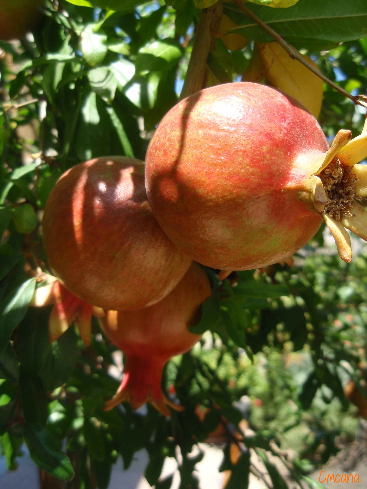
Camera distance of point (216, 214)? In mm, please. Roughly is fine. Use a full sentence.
The picture puts point (216, 214) at a depth of 230 millimetres.
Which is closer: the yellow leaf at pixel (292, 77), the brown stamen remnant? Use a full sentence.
Out of the yellow leaf at pixel (292, 77) and the brown stamen remnant, closest to the camera is the brown stamen remnant.
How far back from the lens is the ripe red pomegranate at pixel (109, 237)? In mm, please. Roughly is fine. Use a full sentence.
The ripe red pomegranate at pixel (109, 237) lies at roughly 267 millimetres from the camera.
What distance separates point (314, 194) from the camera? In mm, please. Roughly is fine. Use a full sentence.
Seen from the camera, point (314, 194) lies at a depth of 222 millimetres.
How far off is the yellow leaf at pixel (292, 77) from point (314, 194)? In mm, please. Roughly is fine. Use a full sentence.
Going straight from point (314, 194) to the yellow leaf at pixel (292, 77) covers 104 millimetres.
